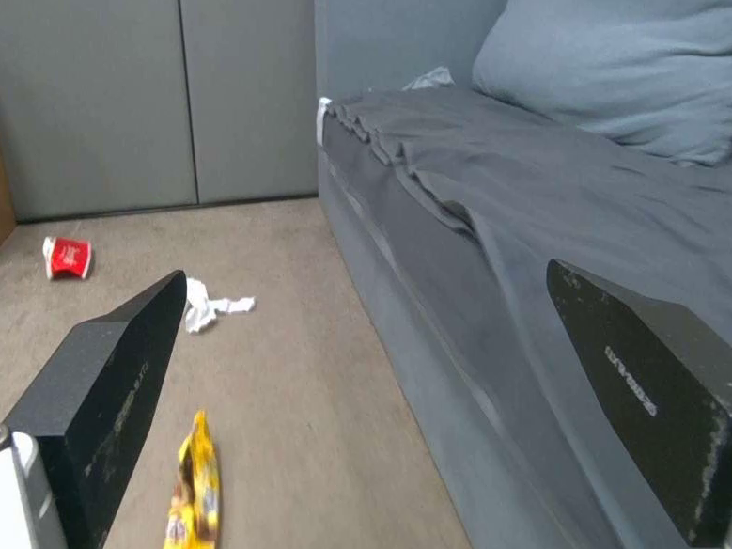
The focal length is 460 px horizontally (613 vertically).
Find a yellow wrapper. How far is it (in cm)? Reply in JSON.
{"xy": [193, 526], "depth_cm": 55.2}
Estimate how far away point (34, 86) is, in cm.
117.4
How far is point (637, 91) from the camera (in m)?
0.738
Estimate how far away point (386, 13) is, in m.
1.149
